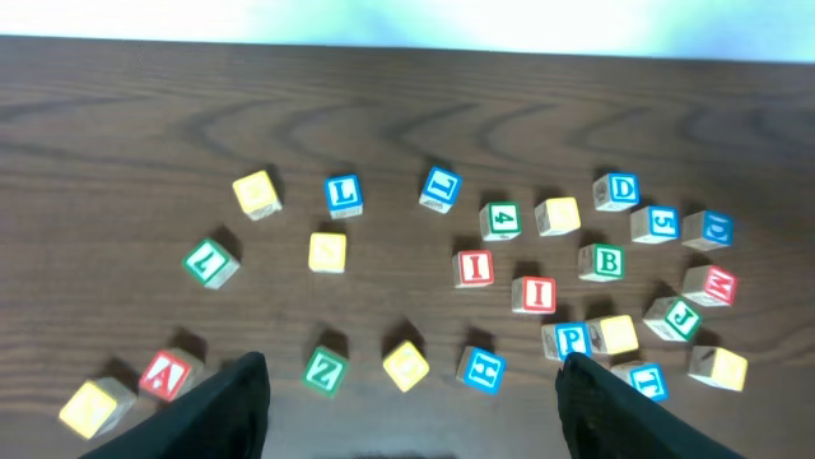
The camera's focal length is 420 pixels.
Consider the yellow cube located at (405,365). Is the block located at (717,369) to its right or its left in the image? right
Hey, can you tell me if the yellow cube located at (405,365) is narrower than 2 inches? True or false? true
